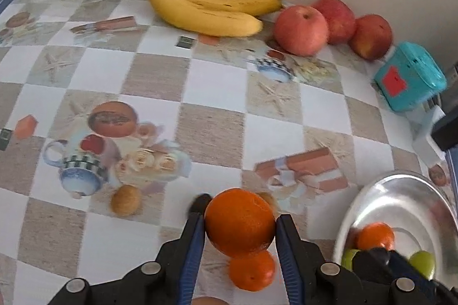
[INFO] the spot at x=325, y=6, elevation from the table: 4.9 cm
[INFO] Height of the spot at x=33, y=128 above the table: 0.0 cm
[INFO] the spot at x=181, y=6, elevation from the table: 3.1 cm
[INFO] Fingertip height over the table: 8.4 cm
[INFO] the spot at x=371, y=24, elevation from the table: 5.4 cm
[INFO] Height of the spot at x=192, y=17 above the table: 2.4 cm
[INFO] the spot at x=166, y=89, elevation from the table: 0.0 cm
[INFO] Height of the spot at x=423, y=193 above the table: 2.1 cm
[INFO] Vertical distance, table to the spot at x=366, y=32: 4.1 cm
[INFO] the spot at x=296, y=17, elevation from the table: 5.0 cm
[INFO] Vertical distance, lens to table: 21.4 cm
